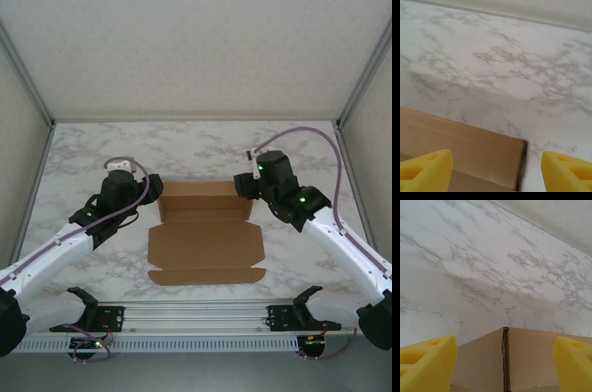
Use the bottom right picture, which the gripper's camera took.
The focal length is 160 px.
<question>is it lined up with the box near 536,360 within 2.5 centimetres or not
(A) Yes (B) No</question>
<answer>B</answer>
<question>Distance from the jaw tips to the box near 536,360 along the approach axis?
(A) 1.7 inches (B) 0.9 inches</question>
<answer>B</answer>
